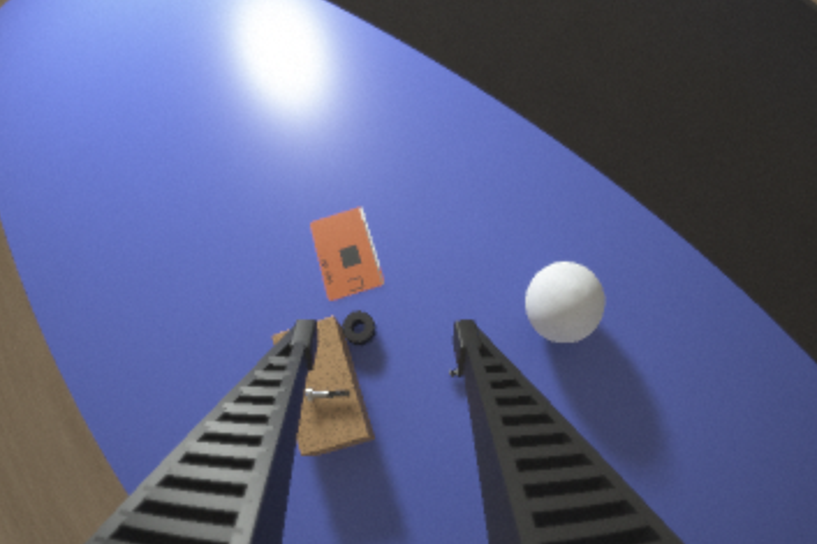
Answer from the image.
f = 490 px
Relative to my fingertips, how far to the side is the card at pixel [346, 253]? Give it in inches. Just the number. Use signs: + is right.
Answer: -1.5
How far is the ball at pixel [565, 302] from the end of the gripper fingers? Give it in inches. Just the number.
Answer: 9.1
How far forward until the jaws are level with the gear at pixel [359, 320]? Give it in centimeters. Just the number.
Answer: 21.7
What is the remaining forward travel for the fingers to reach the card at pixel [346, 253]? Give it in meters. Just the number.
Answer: 0.278
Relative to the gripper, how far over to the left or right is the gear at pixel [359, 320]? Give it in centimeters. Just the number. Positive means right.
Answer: -2.4
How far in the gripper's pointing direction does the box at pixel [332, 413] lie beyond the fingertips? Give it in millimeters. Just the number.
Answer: 136
